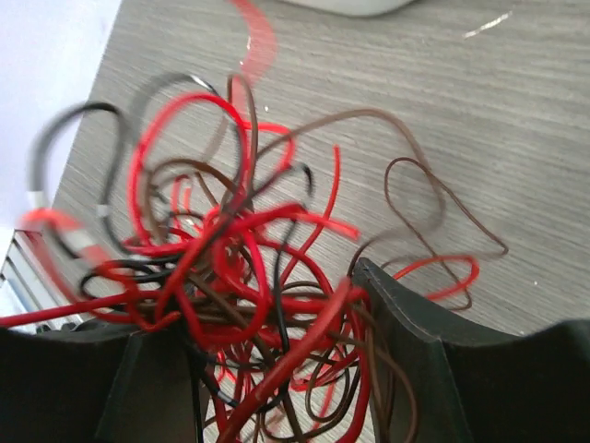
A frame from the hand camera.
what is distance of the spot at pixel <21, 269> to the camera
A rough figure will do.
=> 50 cm.
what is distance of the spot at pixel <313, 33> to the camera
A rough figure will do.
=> 27 cm.
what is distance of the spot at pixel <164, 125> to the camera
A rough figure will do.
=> 36 cm.
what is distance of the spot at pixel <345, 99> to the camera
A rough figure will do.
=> 25 cm.
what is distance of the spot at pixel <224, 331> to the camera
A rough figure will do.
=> 10 cm.
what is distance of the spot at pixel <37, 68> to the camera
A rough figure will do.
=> 45 cm.
